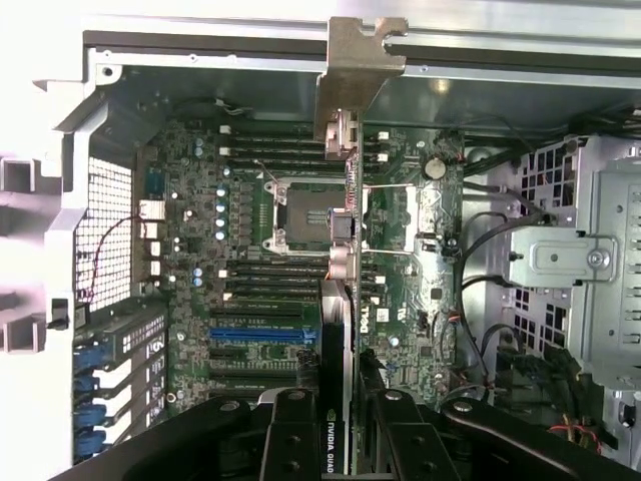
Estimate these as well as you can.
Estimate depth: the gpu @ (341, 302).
about 140 mm
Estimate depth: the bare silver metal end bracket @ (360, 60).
about 117 mm
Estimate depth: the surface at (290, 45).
about 230 mm
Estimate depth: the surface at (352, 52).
about 117 mm
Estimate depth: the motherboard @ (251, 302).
about 384 mm
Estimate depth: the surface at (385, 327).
about 390 mm
